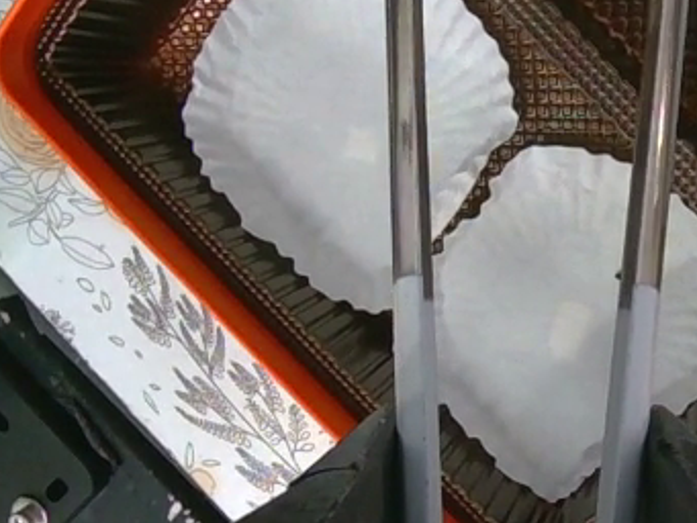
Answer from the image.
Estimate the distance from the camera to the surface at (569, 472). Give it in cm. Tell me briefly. Maybe 25.8 centimeters.
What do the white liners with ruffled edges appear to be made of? Thin paper
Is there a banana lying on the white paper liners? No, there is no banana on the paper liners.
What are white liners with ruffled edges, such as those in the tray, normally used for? They are normally used to hold individual baked goods or sweets.
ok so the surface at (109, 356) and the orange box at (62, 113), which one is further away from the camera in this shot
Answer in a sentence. The surface at (109, 356) is further away.
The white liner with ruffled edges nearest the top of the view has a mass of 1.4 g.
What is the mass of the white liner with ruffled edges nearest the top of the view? The mass of that liner is 1.4 g.
